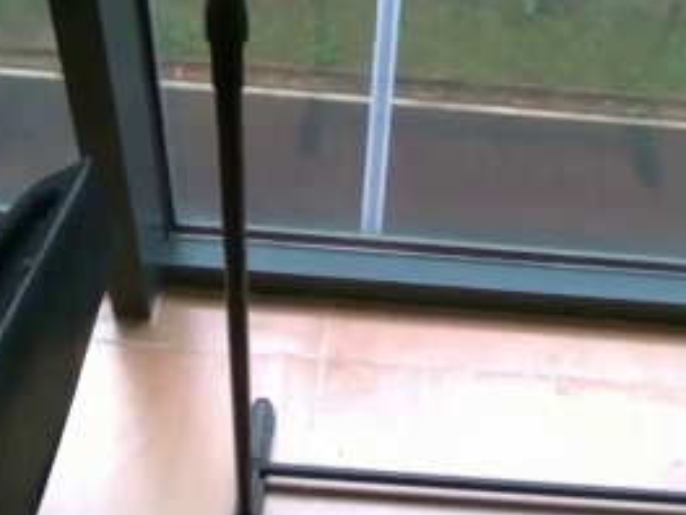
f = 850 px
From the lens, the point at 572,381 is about 1.44m away.
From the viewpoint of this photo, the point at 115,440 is 1.34m away.
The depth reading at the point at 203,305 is 1.52m.
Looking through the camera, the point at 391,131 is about 1.38m away.
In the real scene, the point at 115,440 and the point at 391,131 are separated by 0.66m, point to point.
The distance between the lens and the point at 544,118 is 1.34m.
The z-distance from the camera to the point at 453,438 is 1.35m.
